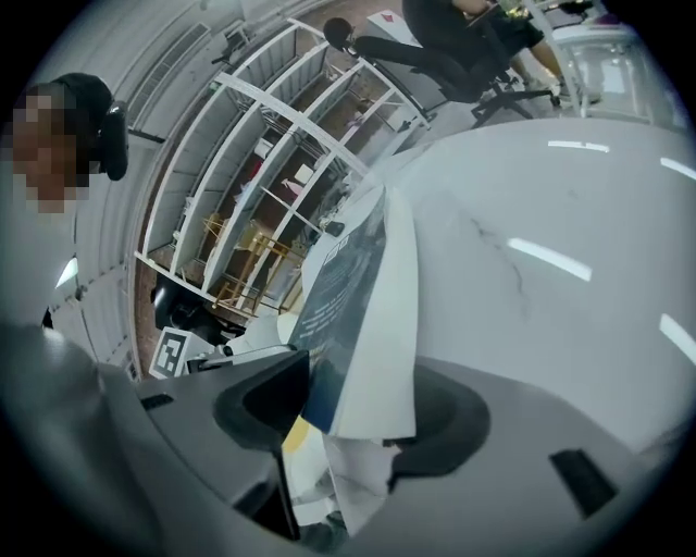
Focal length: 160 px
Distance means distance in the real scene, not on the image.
How much distance lies between the spot at pixel x=477, y=282 and the spot at pixel x=273, y=207, point to point? Tell me briefly. Best guess: 2.17 meters.
Are the camera and the spot at pixel x=425, y=133 separated by more than 2.4 meters? Write 1 for yes and 0 for no. 0
Can you tell how far the spot at pixel x=443, y=164 is from the camera? Tell me briefly. Looks like 0.22 meters.
For this image, determine the depth of the spot at pixel x=273, y=207. Answer in a sentence. It's 1.83 meters away.
how far is it the spot at pixel x=276, y=281 to the spot at pixel x=291, y=304
Answer in a sentence. It's about 0.60 meters.
